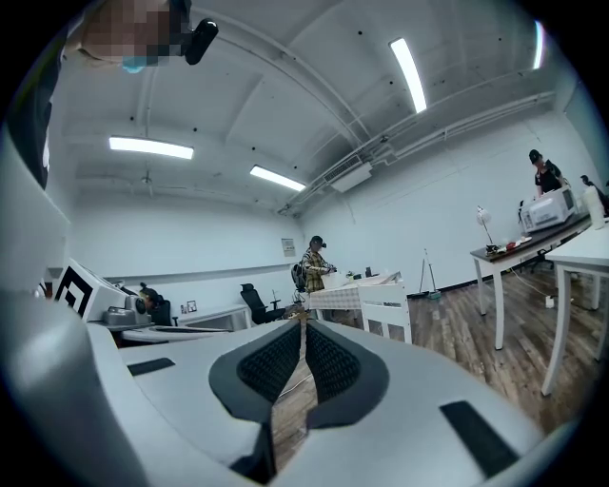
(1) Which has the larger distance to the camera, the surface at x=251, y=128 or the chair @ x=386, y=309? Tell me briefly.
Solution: The farther one is the surface at x=251, y=128.
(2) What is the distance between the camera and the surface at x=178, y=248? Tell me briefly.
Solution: Close to 2.13 metres.
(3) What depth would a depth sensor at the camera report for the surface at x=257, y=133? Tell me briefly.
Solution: Estimated at 2.01 metres.
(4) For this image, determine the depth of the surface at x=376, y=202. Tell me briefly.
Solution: The surface at x=376, y=202 sits about 3.10 metres away.
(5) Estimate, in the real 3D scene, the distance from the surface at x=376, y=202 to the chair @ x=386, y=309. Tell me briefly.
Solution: I'd say 3.04 metres.
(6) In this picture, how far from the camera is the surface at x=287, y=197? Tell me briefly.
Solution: Roughly 4.02 metres.
